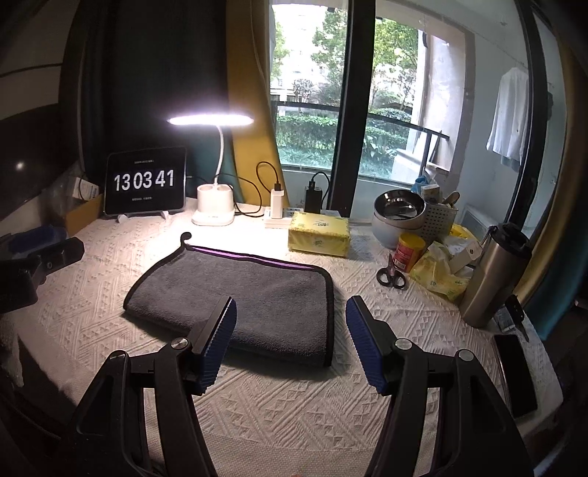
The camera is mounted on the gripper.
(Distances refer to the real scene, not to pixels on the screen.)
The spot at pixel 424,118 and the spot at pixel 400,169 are 0.75 metres apart.
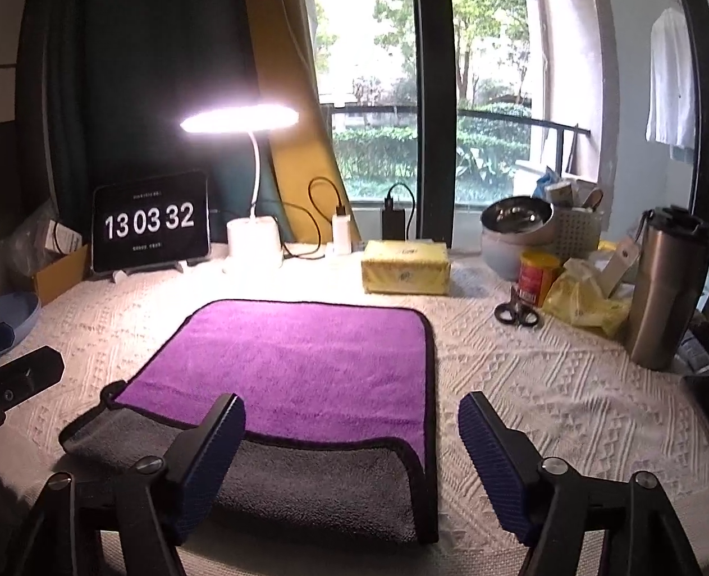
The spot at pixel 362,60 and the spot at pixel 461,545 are 2.02 metres apart.
